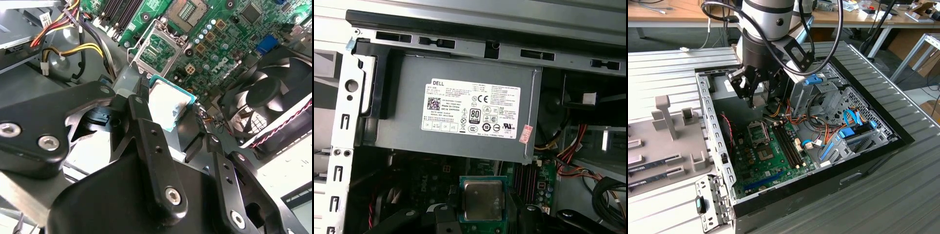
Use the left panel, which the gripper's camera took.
Okay, point [208, 225] versus point [266, 160]: which one's closer to the camera?
=> point [208, 225]
Where along the depth axis is the fan at [266, 105], counting from the camera?
=> 18.0 cm
Estimate the distance that separates the fan at [266, 105] and point [266, 160].
=> 5.2 cm
How much extra depth does point [253, 125] have over point [171, 221]?
=> 12.6 cm
Give the depth of point [211, 140] relative to the camera.
=> 12.0 cm
